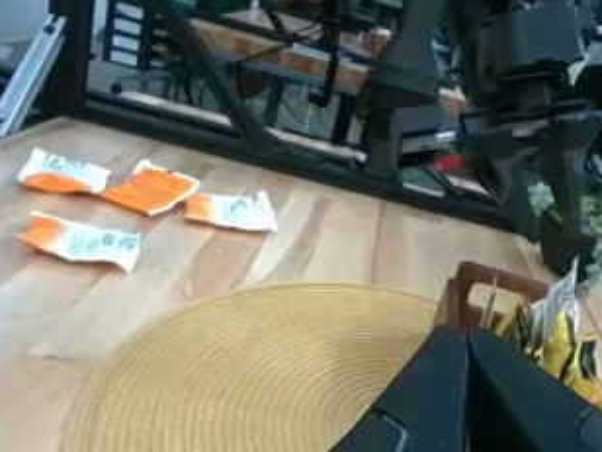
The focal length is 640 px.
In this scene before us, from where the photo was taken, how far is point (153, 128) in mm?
772

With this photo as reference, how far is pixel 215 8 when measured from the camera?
2174 millimetres

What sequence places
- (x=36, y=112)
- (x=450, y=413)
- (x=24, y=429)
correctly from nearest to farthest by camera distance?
(x=450, y=413), (x=24, y=429), (x=36, y=112)

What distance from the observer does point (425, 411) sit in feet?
0.234

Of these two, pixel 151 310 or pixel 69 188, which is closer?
pixel 151 310

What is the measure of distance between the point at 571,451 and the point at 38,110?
0.764 meters

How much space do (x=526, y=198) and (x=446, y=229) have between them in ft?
0.929

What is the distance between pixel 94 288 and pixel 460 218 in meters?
0.439

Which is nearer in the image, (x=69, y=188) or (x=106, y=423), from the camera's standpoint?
(x=106, y=423)

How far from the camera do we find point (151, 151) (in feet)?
2.381

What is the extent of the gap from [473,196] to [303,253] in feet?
1.018

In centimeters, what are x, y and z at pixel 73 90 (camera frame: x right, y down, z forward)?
(-24.5, -14.8, 76.2)

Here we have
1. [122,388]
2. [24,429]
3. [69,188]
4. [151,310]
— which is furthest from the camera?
[69,188]

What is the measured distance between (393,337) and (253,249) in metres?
0.152

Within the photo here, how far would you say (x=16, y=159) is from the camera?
24.76 inches

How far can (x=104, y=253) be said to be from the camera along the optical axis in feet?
1.594

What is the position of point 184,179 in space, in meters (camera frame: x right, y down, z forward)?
(-0.106, -0.044, 0.634)

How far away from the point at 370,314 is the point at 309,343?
0.236ft

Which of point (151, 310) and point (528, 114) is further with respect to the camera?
point (151, 310)

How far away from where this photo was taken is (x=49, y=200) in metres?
0.556

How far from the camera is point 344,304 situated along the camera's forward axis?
48.0 centimetres

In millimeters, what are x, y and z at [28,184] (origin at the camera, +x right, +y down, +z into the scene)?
(-220, -33, 572)

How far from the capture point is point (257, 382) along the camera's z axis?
1.218ft
